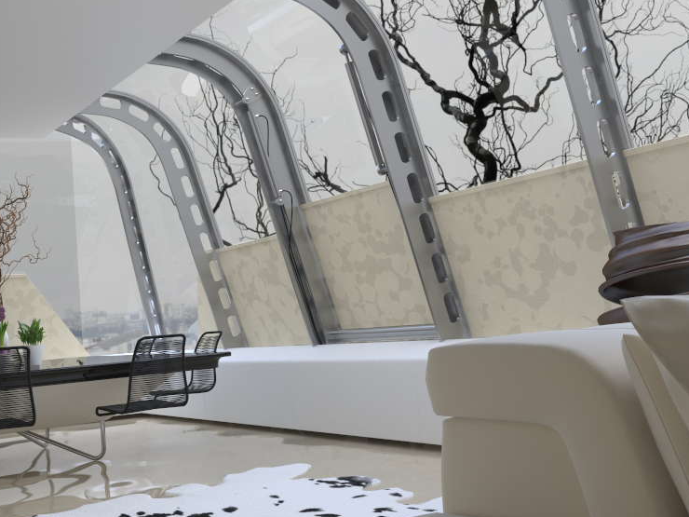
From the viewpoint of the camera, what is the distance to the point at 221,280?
8301 mm

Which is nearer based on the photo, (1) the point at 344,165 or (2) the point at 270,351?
(1) the point at 344,165

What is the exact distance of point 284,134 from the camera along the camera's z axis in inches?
273

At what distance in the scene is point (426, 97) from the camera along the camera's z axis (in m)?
5.67

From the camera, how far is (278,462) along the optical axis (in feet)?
18.2

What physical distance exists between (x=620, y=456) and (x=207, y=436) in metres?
6.01

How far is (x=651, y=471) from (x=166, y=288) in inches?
331

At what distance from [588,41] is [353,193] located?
2.29 metres

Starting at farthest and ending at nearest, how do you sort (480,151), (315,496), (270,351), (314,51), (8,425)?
(270,351), (314,51), (480,151), (8,425), (315,496)

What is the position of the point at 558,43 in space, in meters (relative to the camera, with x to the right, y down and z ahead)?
(1.13, -1.14, 4.46)

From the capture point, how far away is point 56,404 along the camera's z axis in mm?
5598

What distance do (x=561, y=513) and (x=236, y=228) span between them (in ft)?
21.4

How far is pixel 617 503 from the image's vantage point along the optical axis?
1.56m

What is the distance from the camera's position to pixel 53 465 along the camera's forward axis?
240 inches

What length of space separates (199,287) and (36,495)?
399 cm

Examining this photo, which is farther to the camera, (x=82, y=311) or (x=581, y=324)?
(x=82, y=311)

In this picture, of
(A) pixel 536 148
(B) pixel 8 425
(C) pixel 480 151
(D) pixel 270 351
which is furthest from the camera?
(D) pixel 270 351

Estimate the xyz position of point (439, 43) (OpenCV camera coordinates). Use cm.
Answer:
(61, -140, 545)

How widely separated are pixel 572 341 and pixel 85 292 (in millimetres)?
8502

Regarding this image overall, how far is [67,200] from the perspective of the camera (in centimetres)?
922

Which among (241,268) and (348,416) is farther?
(241,268)

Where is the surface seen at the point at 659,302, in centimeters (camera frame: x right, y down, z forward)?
(54, 8, 146)

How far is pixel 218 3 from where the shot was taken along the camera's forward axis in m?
5.01
